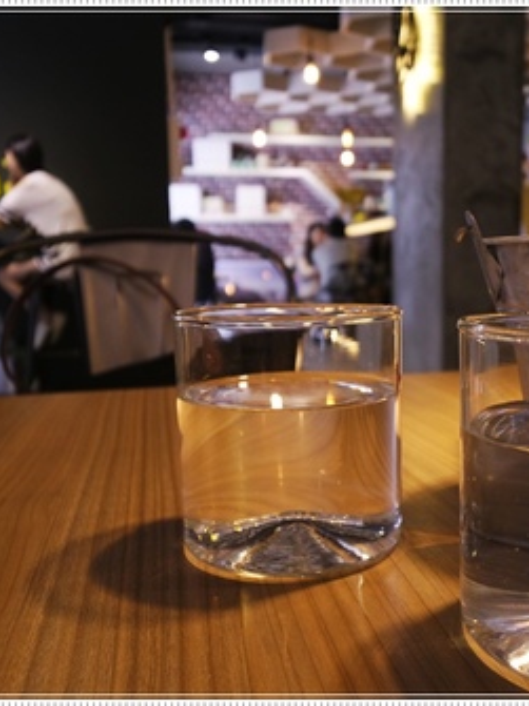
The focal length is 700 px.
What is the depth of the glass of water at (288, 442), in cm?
26.6
